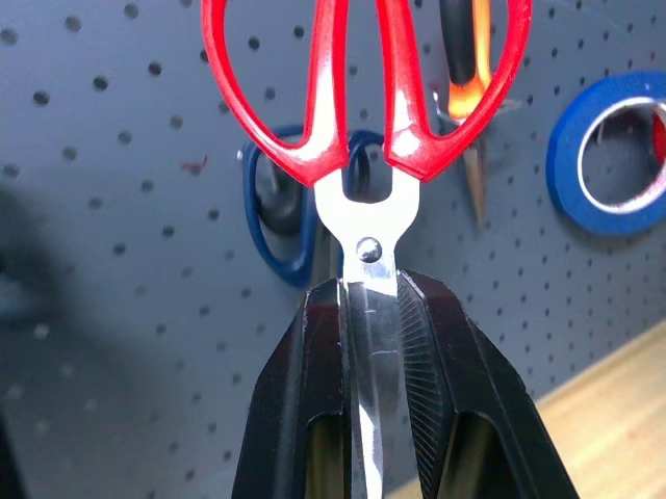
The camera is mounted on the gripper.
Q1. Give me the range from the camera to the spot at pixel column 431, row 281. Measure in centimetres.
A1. 9.2

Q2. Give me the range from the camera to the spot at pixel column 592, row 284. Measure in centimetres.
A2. 36.3

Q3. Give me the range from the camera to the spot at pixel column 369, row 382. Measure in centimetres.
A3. 10.0

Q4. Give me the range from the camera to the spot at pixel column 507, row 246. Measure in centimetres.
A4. 31.3

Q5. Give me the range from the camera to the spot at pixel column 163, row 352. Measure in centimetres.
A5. 24.7

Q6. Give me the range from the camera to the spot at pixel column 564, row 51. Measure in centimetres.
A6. 28.6

